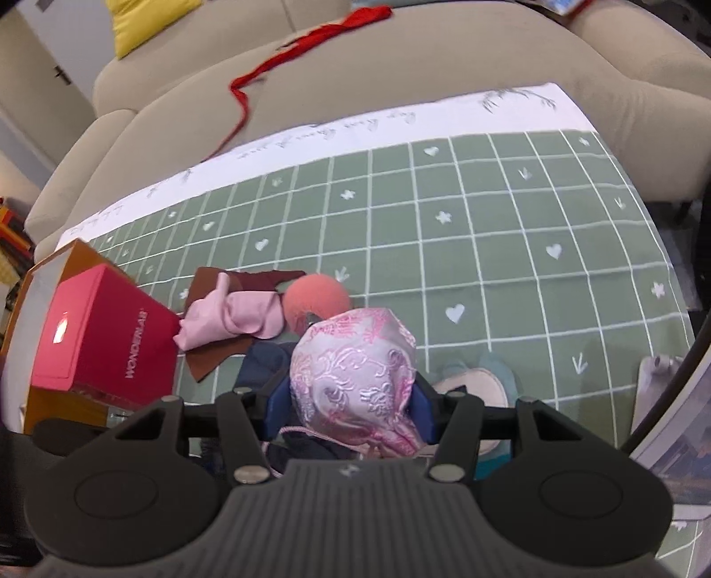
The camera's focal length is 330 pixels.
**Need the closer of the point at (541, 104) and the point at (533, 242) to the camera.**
The point at (533, 242).

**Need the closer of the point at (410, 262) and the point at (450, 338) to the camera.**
The point at (450, 338).

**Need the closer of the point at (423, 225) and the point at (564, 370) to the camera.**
The point at (564, 370).

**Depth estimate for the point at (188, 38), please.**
0.788 meters.

